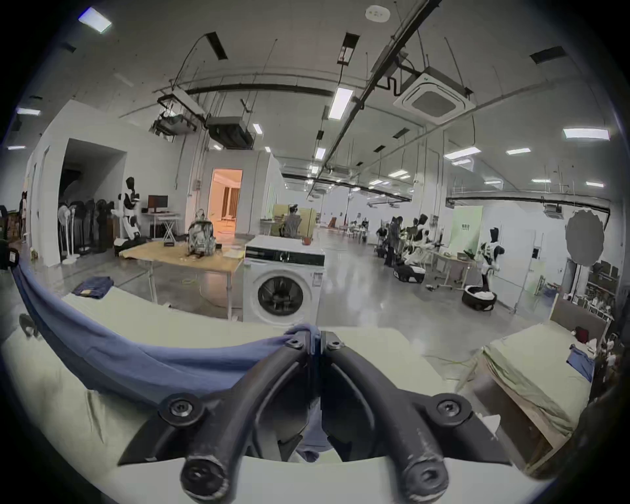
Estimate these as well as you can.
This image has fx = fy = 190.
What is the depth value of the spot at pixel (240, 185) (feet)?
around 18.6 feet
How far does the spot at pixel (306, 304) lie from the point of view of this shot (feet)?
around 4.6 feet
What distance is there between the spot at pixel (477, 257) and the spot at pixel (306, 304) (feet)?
around 11.5 feet
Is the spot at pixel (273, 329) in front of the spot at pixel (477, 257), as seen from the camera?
yes
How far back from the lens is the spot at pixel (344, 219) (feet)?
around 24.5 feet
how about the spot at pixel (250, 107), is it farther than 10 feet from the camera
yes
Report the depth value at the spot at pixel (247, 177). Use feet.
around 18.5 feet
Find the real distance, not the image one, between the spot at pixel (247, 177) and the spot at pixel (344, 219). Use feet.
around 13.3 feet
